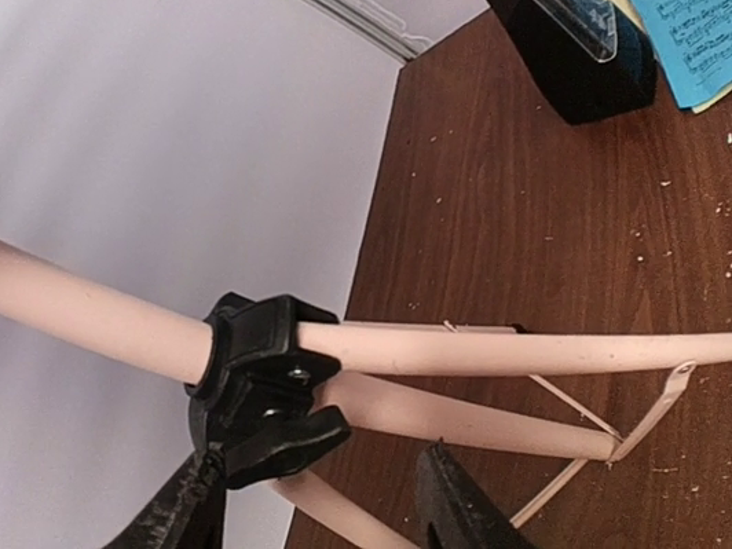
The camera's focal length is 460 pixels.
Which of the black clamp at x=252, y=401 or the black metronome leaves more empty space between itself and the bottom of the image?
the black metronome

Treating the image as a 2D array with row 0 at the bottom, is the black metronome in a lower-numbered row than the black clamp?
no

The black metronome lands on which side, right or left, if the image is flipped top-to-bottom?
right

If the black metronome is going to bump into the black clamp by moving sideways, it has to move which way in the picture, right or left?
left

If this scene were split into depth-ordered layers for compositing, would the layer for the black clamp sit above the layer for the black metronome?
yes

